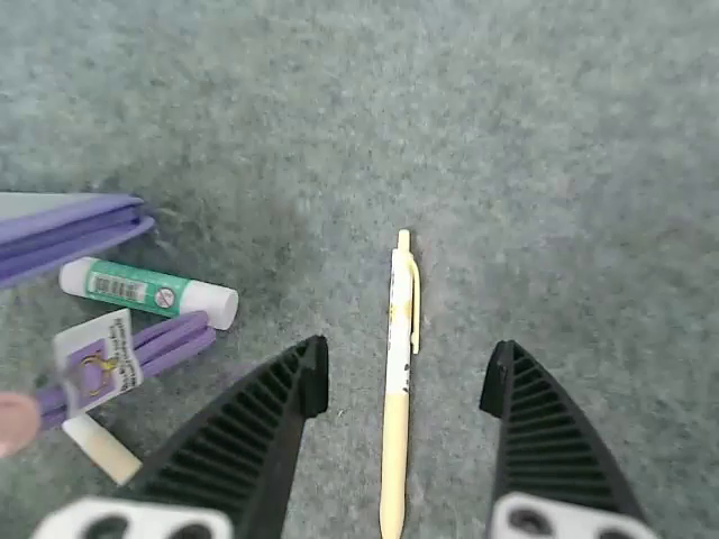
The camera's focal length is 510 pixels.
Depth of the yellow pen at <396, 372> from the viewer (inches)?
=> about 9.1 inches
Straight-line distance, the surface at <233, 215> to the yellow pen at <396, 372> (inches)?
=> about 4.5 inches
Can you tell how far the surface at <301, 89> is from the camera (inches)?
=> about 10.8 inches
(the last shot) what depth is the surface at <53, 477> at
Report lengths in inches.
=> about 9.3 inches
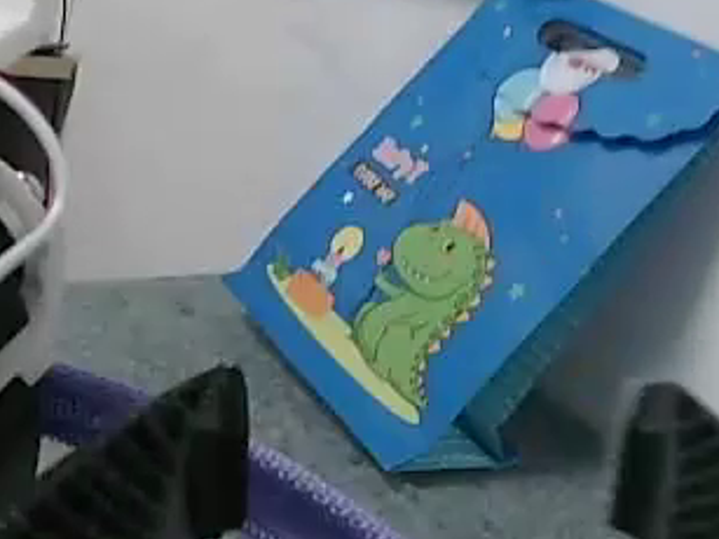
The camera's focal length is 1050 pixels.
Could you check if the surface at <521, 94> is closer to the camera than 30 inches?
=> yes
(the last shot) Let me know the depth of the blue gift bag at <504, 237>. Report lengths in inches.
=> about 20.7 inches
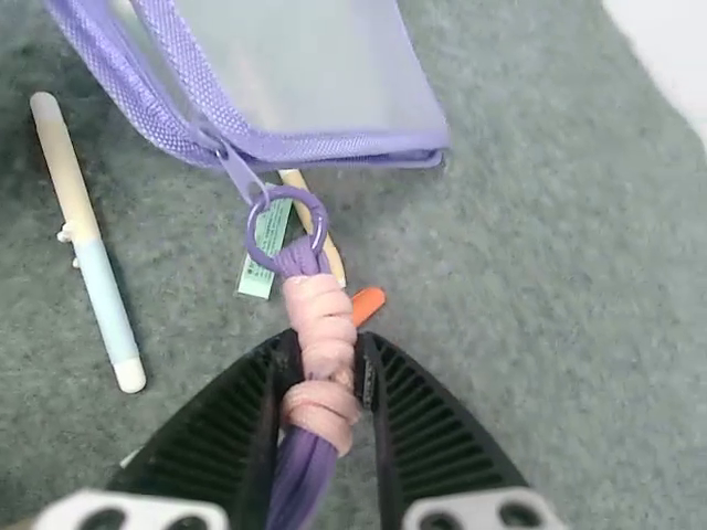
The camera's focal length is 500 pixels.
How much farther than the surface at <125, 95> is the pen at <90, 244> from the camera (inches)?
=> about 3.2 inches
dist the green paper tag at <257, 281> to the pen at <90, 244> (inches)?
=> about 3.0 inches
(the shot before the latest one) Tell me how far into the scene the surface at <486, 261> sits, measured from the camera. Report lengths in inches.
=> about 20.6 inches
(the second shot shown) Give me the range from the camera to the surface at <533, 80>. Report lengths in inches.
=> about 22.0 inches
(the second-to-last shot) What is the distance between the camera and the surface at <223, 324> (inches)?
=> about 23.6 inches
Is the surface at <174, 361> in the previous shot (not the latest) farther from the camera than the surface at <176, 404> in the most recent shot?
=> yes
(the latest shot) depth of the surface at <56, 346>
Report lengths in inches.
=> about 8.7 inches
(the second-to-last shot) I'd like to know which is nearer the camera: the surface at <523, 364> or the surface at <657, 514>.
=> the surface at <657, 514>
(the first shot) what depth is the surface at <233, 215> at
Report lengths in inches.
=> about 10.2 inches
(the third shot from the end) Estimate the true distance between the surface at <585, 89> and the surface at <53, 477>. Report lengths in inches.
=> about 12.8 inches
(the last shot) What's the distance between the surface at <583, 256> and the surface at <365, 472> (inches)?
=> about 8.6 inches
